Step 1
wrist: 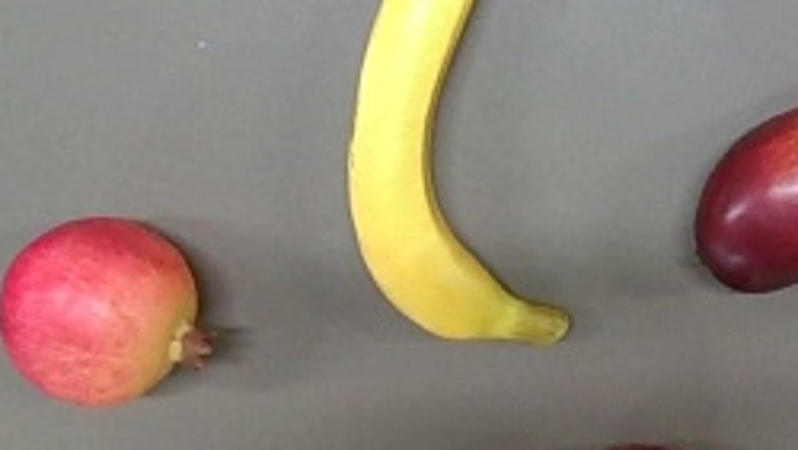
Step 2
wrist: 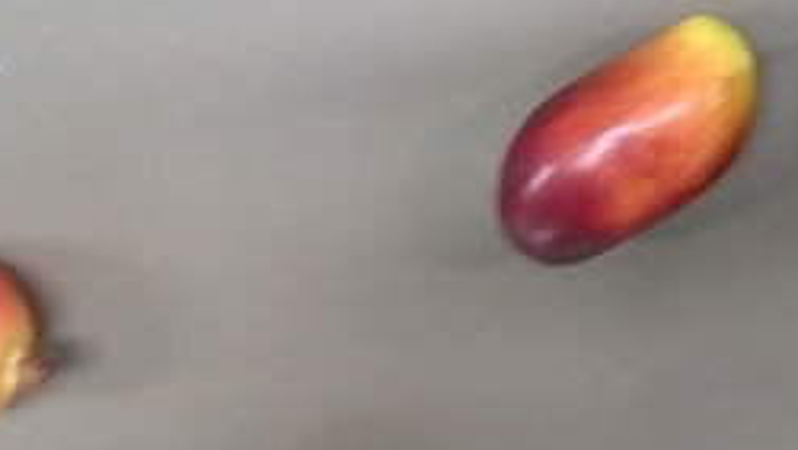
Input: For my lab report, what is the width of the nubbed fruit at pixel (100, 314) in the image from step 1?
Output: The real-world width of the nubbed fruit at pixel (100, 314) in the image from step 1 is close to 79 millimetres.
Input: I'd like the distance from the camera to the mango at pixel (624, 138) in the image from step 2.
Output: Relative to the camera, the mango at pixel (624, 138) in the image from step 2 sits at a depth of 470 millimetres.
